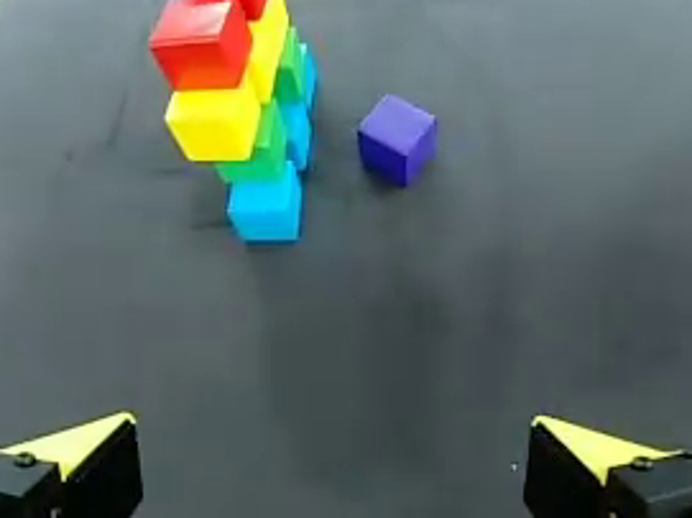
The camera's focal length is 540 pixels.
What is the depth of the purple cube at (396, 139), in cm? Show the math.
Real span: about 4.2 cm
Opposite edges: (378, 175), (414, 105)
Apparent span = sqrt((414 - 378)^2 + (175 - 105)^2) = 79 px
Distance from the camera = focal length * real span / apparent span = 540 * 4.2 / 79 = 28.7 cm
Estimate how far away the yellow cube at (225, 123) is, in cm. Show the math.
Real span: about 3.8 cm
Opposite edges: (171, 133), (259, 117)
Apparent span = sqrt((259 - 171)^2 + (133 - 117)^2) = 89 px
Distance from the camera = focal length * real span / apparent span = 540 * 3.8 / 89 = 23.1 cm
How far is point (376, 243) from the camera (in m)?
0.274
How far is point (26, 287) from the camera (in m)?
0.287
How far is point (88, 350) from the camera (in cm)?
26.4
